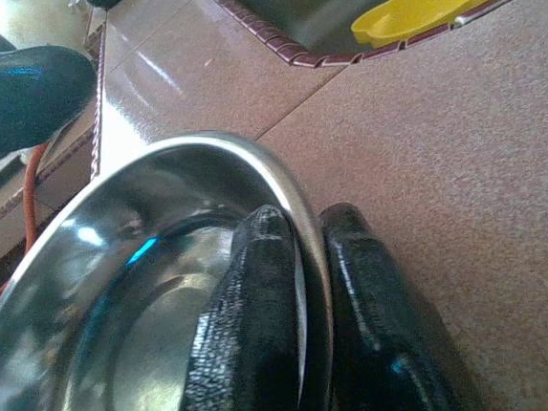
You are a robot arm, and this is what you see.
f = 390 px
nearer the camera, the point at (533, 314) or the bowl at (142, 356) - The point at (533, 314)
nearer the camera, the point at (267, 121) or the point at (130, 409) - The point at (130, 409)
nearer the camera, the point at (83, 293) or the point at (269, 221) - The point at (269, 221)
nearer the camera, the point at (470, 351) or the point at (59, 298) - The point at (470, 351)
line length the point at (59, 298) to the bowl at (142, 356) - 0.048 metres
